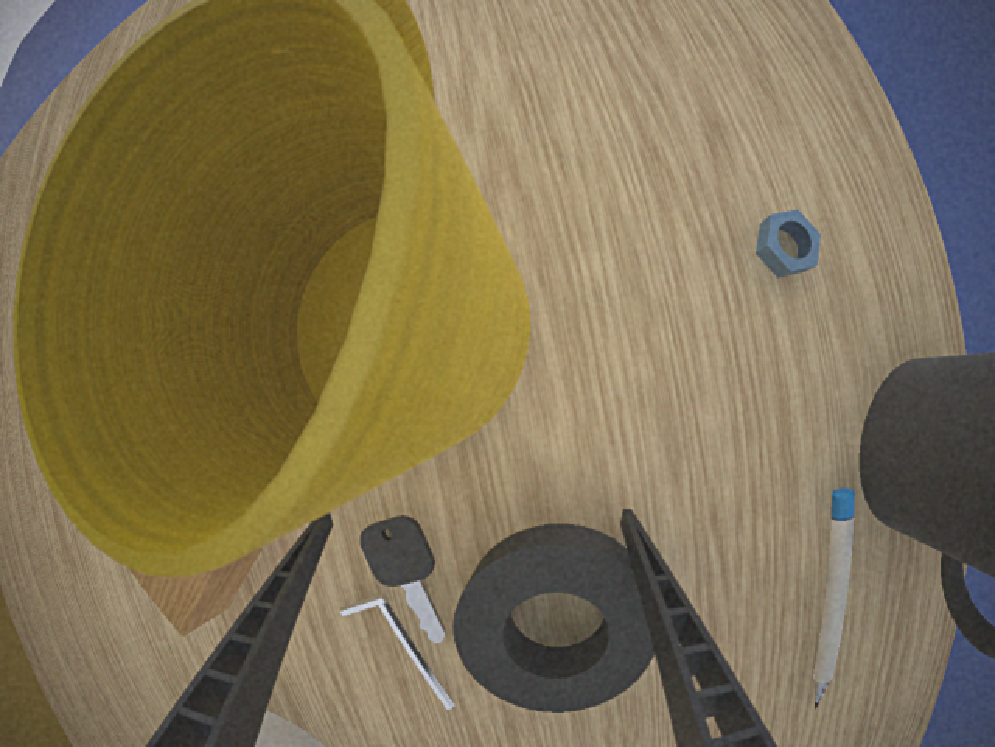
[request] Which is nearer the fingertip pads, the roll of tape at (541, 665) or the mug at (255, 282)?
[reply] the roll of tape
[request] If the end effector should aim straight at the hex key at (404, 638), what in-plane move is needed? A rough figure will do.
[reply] left: 26 mm, down: 52 mm
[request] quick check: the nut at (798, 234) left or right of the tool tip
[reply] right
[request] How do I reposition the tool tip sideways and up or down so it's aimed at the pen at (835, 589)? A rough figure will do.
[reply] right: 125 mm, down: 22 mm
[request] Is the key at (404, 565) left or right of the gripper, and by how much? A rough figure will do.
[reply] left: 24 mm
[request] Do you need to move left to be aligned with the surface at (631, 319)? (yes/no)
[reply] no
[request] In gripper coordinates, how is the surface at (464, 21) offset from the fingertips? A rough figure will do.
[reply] left: 7 mm, up: 169 mm, forward: 87 mm
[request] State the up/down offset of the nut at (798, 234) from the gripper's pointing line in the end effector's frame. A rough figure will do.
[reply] up: 87 mm
